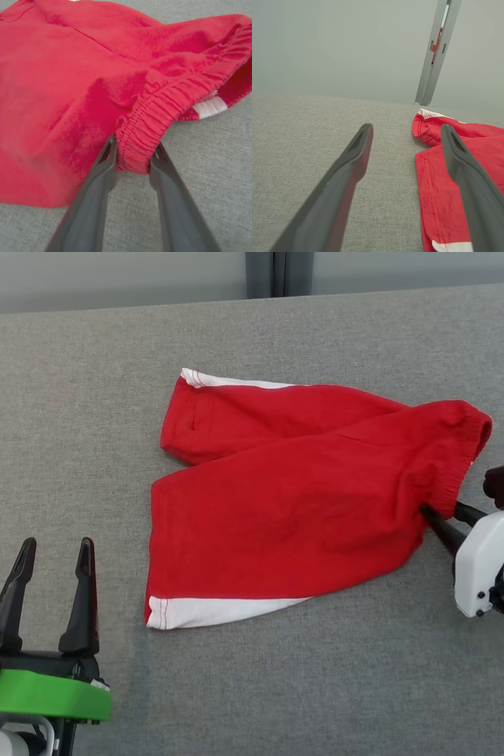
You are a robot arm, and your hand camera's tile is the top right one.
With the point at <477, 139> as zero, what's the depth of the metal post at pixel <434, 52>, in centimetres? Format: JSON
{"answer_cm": 36.0}
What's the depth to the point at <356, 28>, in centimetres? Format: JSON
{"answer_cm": 60.2}
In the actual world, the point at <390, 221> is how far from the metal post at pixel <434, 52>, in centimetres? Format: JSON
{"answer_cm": 63.0}
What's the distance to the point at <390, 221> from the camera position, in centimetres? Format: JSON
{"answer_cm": 18.4}
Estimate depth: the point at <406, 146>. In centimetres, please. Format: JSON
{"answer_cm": 28.1}
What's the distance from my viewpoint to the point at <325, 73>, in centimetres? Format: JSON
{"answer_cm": 69.5}
